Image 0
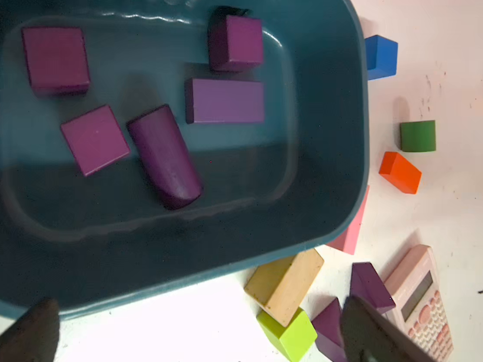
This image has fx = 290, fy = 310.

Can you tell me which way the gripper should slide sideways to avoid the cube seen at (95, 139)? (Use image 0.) Right.
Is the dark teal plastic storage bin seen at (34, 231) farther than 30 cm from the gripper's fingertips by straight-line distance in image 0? No.
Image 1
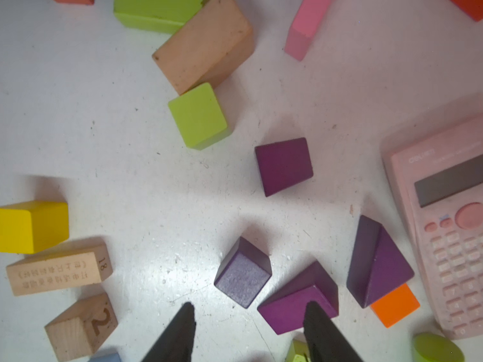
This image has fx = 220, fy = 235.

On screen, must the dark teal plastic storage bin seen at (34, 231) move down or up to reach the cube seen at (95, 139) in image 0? Up.
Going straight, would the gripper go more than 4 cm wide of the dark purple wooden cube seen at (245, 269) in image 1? No.
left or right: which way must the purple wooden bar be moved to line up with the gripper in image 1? Left.
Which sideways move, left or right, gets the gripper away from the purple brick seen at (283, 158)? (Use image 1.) Left.
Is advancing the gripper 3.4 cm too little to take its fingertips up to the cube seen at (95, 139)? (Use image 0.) Yes.
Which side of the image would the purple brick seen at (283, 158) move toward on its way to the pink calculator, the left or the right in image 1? Right.
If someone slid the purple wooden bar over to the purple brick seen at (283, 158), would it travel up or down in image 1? Up.
